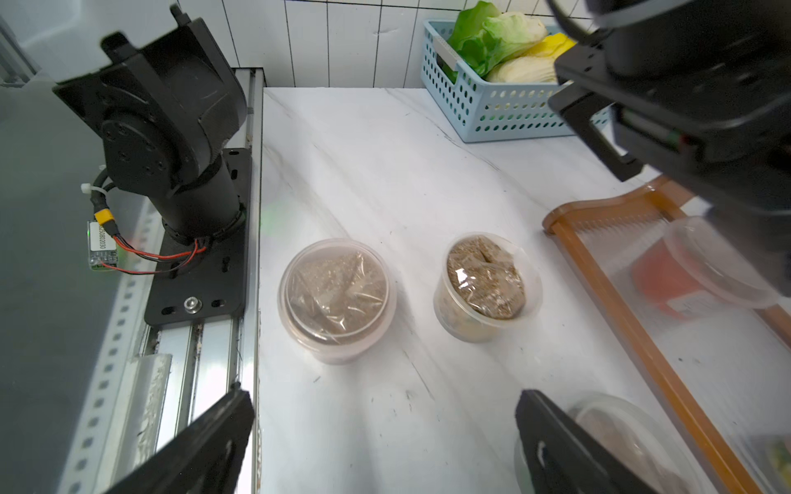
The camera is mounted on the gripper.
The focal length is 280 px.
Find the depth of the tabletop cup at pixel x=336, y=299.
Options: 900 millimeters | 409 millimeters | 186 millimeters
186 millimeters
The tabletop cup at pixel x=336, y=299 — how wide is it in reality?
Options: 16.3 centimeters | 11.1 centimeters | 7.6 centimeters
7.6 centimeters
